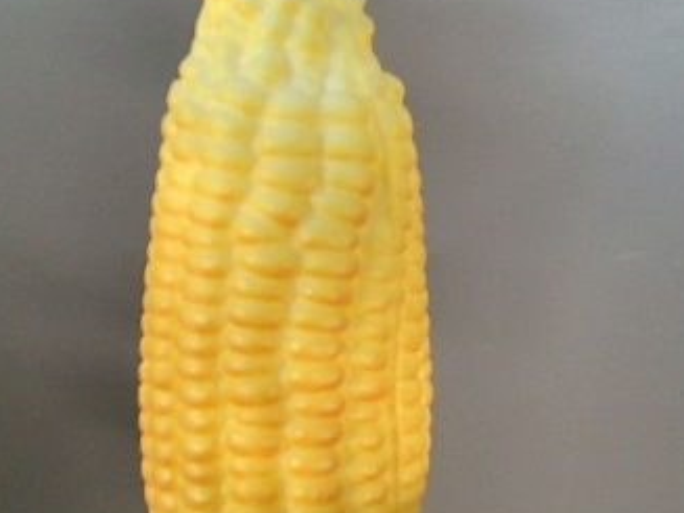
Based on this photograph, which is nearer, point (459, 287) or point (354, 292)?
point (354, 292)

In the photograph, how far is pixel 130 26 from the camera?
0.929 feet

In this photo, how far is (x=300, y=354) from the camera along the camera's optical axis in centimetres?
10.6

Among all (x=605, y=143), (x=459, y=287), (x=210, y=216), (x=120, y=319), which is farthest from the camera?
(x=120, y=319)

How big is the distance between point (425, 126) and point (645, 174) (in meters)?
0.075

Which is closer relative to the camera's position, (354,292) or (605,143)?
(354,292)

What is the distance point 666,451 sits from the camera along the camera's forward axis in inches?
11.64

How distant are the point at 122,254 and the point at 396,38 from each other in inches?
5.16

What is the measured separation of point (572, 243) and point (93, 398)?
198mm

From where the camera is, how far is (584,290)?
0.930 ft

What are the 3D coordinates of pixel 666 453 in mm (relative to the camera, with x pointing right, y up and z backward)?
(119, -72, -296)

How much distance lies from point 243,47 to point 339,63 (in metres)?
0.013

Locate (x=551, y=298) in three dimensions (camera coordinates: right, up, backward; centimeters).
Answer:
(7.4, -1.5, -28.7)

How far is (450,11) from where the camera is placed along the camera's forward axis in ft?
0.866

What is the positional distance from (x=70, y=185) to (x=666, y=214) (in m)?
0.215

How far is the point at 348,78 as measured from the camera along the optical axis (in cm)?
10.7

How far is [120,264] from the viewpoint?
311mm

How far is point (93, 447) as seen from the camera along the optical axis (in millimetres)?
338

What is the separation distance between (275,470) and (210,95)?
0.165 feet

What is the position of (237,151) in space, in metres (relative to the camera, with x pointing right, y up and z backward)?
(-0.013, 0.013, -0.104)

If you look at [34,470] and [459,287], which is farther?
[34,470]

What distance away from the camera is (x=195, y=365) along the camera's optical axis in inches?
4.23

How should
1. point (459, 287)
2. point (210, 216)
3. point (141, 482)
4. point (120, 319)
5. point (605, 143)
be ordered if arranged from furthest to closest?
point (141, 482) → point (120, 319) → point (459, 287) → point (605, 143) → point (210, 216)
